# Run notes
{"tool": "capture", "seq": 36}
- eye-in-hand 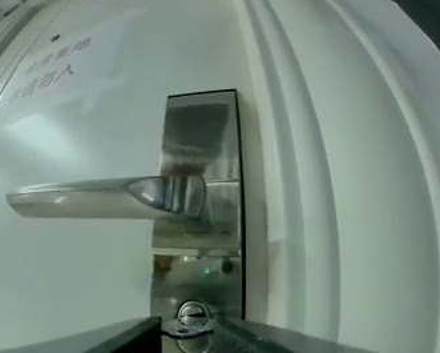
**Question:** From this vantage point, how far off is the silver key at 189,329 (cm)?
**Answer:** approx. 10.6cm

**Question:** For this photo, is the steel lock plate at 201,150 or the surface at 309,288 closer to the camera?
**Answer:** the surface at 309,288

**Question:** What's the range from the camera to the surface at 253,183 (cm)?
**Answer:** approx. 15.7cm

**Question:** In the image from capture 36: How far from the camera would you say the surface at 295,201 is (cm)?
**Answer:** approx. 12.0cm

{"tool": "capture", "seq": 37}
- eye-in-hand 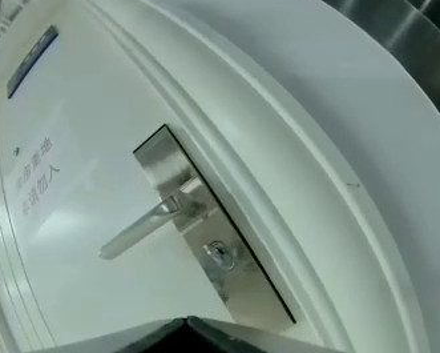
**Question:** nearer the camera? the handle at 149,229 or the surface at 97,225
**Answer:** the handle at 149,229

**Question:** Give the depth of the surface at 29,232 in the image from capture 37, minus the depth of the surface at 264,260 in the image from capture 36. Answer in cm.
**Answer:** 20.7cm

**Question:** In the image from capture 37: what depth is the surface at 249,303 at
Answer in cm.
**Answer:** approx. 22.0cm

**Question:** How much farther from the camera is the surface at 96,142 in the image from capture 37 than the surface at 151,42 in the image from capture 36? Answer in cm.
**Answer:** 6.9cm

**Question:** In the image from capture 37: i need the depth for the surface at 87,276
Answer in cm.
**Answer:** approx. 28.4cm

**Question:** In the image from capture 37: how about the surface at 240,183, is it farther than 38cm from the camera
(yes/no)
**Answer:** no

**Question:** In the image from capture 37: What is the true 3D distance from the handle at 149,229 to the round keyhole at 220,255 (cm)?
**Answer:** approx. 9.5cm

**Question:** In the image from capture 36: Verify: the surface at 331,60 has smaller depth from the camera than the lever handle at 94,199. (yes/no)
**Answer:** no

